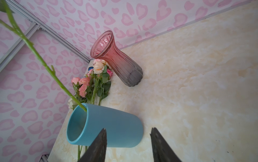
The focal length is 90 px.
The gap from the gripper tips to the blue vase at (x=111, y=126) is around 124 mm.
